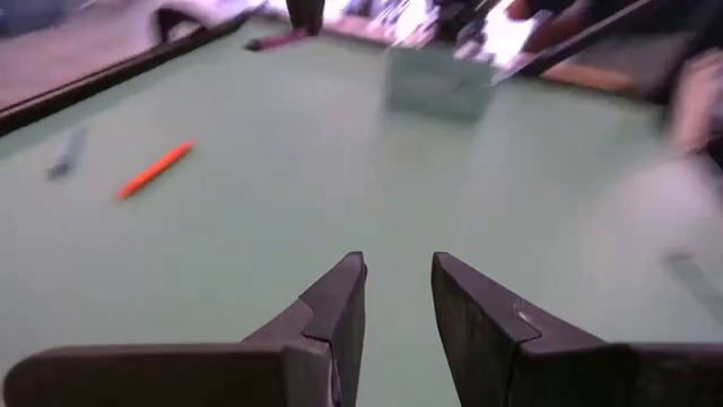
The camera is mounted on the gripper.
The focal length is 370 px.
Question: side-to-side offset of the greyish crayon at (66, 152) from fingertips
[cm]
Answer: 27.0 left

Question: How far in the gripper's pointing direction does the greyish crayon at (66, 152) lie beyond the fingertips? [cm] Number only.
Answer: 21.4

